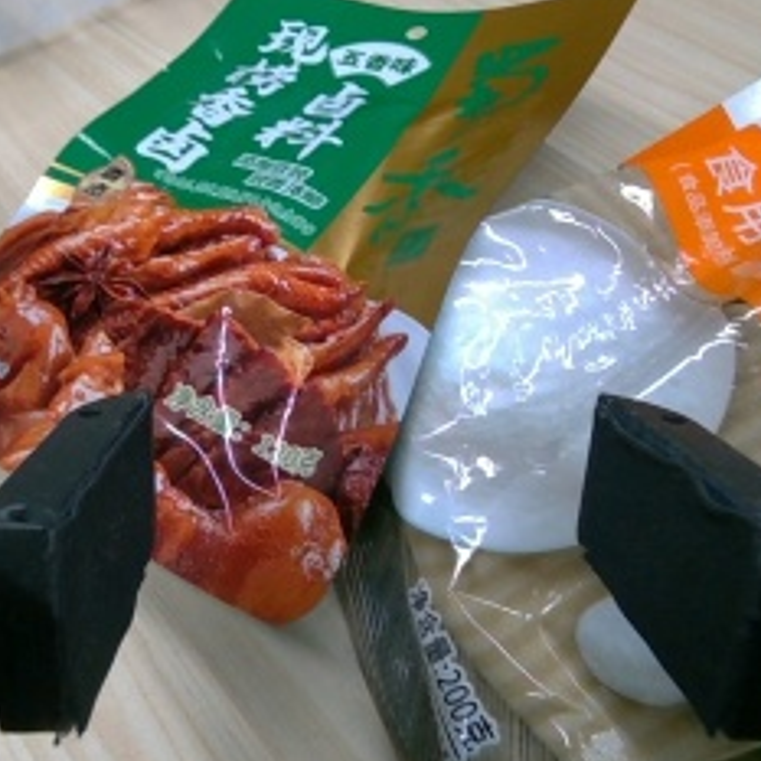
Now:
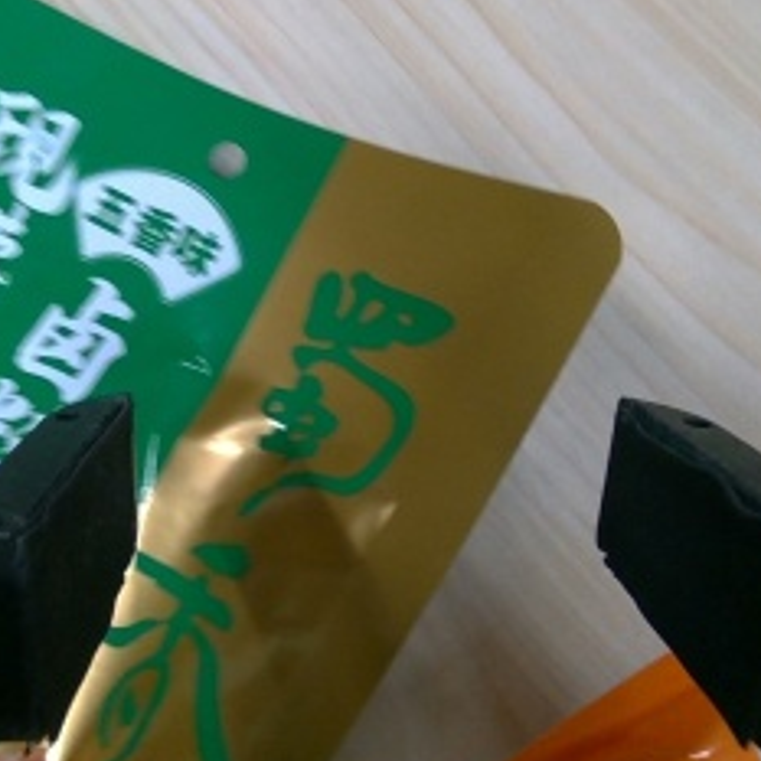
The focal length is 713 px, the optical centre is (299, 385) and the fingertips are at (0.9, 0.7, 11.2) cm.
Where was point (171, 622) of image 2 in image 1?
[409, 197]
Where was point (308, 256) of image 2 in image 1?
[471, 52]
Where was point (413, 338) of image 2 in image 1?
[540, 52]
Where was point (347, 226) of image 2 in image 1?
[492, 36]
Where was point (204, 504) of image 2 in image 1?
[427, 144]
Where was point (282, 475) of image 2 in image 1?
[471, 122]
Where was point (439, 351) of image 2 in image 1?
[557, 50]
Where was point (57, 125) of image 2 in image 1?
[315, 31]
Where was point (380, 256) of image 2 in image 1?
[513, 38]
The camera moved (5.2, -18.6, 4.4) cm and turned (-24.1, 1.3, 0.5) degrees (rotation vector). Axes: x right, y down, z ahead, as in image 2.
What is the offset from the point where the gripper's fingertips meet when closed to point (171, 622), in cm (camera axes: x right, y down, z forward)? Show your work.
In image 1: (409, 197)
Lens distortion: small
Corrected for the turn = (409, 197) rotated by (24.1, -1.3, -0.5) degrees = (413, -189)
Shift in y = -189 - 622 = -811 px
Pixels from centre = -189 - 385 = -574 px
Depth = (focal length * move down - pixels from centre * move ahead) / shift = (713 * (-18.6) - (-574) * 4.4) / (-811) = (-13261.8 - (-2525.6)) / (-811) = -10736.2 / (-811) = 13.2 cm
Right of the camera = (x - centre x) * depth / focal length = (171 - 299) * 13.2 / 713 = -2.4 cm
Down from the camera = (y - centre y) * depth / focal length = (622 - 385) * 13.2 / 713 = 4.4 cm
From the fingertips = (right, down, depth) - fingertips = (-2.4, 4.4, 13.2) - (0.9, 0.7, 11.2) = (-3.3, 3.7, 2.0) cm
Between the fingers? no
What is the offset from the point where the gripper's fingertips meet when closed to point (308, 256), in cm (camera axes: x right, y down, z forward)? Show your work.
In image 1: (471, 52)
Lens distortion: small
Corrected for the turn = (471, 52) rotated by (24.1, -1.3, -0.5) degrees = (510, -437)
Shift in y = -437 - 256 = -693 px
Pixels from centre = -437 - 385 = -822 px
Depth = (focal length * move down - pixels from centre * move ahead) / shift = (713 * (-18.6) - (-822) * 4.4) / (-693) = (-13261.8 - (-3616.8)) / (-693) = -9645 / (-693) = 13.9 cm
Right of the camera = (x - centre x) * depth / focal length = (308 - 299) * 13.9 / 713 = 0.2 cm
Down from the camera = (y - centre y) * depth / focal length = (256 - 385) * 13.9 / 713 = -2.5 cm
From the fingertips = (right, down, depth) - fingertips = (0.2, -2.5, 13.9) - (0.9, 0.7, 11.2) = (-0.7, -3.2, 2.7) cm
Between the fingers? no
